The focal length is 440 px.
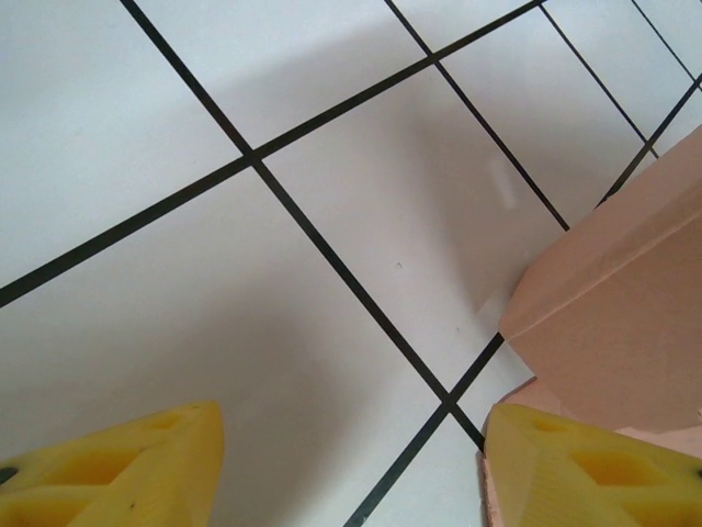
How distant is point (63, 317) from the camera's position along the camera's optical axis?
0.103m

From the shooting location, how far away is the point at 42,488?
6.0 centimetres

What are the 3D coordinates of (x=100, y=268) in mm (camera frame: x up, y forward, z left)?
(-1, 110, 63)

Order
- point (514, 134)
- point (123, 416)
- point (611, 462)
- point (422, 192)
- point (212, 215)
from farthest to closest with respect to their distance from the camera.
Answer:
point (514, 134), point (422, 192), point (212, 215), point (123, 416), point (611, 462)

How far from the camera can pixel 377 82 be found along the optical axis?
0.168 meters

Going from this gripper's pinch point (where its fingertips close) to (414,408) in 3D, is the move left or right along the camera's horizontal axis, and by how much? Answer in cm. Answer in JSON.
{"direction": "right", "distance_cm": 1.9}

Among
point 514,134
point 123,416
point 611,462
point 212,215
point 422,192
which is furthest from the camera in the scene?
point 514,134

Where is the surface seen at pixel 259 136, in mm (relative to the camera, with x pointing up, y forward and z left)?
(42, 140, 29)

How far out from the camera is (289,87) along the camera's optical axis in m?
0.150

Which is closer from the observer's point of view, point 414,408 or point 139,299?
point 139,299

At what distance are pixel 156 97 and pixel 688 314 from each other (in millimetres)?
156

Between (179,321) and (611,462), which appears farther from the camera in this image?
(179,321)

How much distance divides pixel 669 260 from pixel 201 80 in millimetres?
140

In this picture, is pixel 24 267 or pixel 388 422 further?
pixel 388 422

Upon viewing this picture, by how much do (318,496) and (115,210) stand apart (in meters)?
0.094

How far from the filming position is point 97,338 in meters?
0.105

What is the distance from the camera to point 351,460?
0.398 feet

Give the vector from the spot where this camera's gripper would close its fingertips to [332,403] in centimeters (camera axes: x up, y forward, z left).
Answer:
(-0.5, 3.0, 0.6)

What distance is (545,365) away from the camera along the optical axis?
0.144 metres

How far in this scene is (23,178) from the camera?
109mm

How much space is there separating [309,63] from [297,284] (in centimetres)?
8.4

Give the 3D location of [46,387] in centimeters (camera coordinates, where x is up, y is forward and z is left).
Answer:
(-2.8, 9.8, 6.9)

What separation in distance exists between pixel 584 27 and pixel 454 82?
0.404 feet

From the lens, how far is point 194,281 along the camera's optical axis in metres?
0.118

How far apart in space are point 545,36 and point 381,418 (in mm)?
217

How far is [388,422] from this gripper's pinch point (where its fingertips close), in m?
0.039

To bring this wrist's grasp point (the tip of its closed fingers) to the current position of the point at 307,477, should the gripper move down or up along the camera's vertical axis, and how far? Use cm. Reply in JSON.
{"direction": "down", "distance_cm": 2.2}
